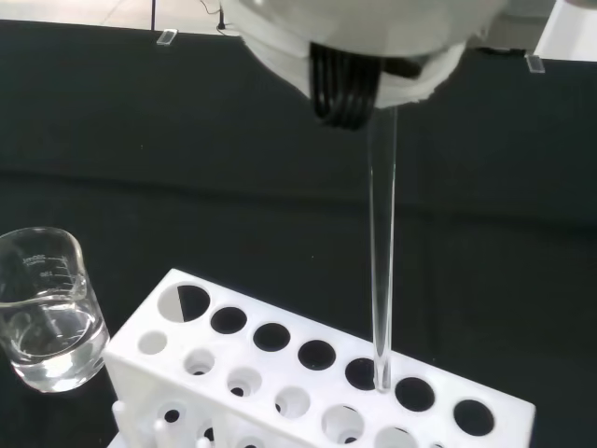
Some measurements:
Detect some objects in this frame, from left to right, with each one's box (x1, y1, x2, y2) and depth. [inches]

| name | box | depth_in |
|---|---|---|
| clear glass beaker | [0, 228, 109, 392] | 14.2 |
| white test tube rack | [104, 270, 535, 448] | 12.8 |

